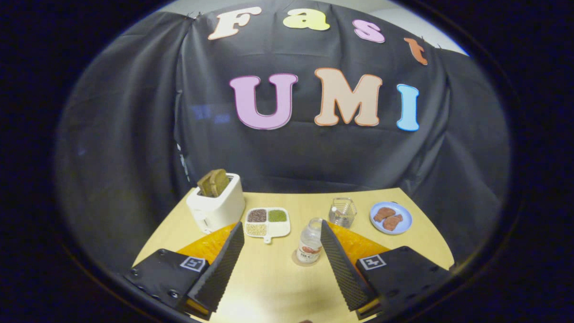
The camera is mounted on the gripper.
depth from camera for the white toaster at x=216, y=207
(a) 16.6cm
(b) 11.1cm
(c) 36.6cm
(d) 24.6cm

c

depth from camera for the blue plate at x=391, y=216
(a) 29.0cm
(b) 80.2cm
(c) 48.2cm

c

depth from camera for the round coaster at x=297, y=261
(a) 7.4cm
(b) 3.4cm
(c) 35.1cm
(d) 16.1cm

c

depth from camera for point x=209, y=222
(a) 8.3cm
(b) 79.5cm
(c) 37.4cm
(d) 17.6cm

c

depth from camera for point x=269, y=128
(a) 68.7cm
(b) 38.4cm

a

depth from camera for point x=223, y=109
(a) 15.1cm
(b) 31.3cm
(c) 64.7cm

c

